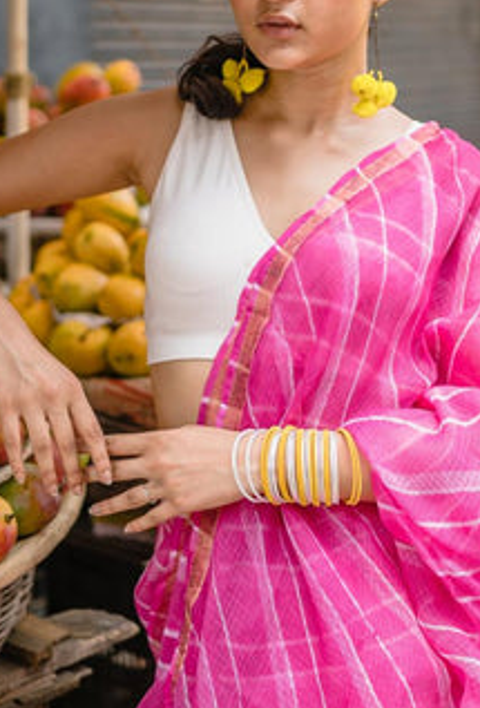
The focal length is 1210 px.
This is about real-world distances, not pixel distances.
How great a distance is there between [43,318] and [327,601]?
1.41 metres

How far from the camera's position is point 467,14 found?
30.6 ft

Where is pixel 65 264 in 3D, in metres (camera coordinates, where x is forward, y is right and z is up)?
(3.11, -0.45, 0.23)

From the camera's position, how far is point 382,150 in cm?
183

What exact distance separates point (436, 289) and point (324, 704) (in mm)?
623

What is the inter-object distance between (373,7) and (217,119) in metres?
0.30

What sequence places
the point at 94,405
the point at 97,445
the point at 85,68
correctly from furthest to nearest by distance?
the point at 85,68, the point at 94,405, the point at 97,445

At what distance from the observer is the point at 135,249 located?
313cm

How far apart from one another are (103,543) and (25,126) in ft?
3.92

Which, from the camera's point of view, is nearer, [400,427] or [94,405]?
[400,427]

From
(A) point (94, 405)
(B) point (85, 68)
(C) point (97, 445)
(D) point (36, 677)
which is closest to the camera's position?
(C) point (97, 445)

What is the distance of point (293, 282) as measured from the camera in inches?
68.1

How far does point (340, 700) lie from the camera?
175cm

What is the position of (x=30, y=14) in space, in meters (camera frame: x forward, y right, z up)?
(5.54, -0.98, 1.58)

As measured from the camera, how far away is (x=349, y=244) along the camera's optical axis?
1.72m

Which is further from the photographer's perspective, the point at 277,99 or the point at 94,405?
the point at 94,405

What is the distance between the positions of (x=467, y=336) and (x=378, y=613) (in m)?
0.42

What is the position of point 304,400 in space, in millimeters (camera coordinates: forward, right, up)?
(1763, 94, -68)

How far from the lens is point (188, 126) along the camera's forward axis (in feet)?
6.26

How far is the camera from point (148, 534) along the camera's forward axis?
2.66m

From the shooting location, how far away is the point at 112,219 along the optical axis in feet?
10.5

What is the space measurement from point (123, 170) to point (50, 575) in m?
1.31

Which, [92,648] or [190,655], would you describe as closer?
[190,655]
